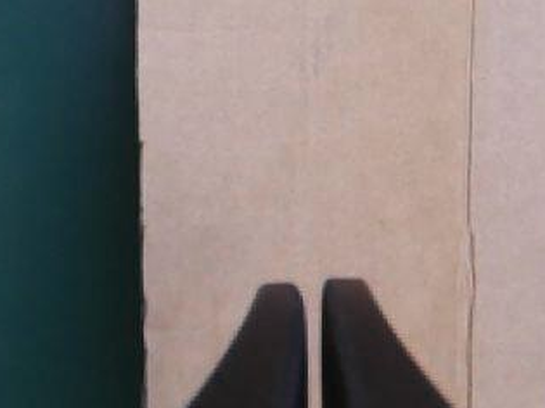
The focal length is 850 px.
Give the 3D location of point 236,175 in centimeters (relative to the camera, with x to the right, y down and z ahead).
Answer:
(-1.0, -0.8, 22.7)

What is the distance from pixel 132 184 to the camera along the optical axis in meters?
0.227

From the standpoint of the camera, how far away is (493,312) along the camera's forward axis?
0.250 meters

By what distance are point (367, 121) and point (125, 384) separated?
3.78 inches

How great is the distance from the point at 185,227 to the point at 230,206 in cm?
1.3

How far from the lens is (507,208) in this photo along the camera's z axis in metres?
0.244

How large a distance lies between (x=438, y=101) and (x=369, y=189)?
1.24 inches

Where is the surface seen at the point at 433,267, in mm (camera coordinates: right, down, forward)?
(46, 18, 244)

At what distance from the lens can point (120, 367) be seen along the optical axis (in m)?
0.236

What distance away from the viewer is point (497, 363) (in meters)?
0.253

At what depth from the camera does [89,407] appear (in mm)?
237

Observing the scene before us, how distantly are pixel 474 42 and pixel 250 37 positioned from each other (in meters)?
0.064

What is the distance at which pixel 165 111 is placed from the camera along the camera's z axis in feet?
0.722

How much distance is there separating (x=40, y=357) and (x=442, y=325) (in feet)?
0.361

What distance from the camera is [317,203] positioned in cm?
23.3

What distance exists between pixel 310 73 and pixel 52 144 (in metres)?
0.069

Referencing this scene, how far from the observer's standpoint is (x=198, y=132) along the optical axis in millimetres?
223

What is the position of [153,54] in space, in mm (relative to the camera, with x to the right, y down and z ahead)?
(-31, -38, 217)
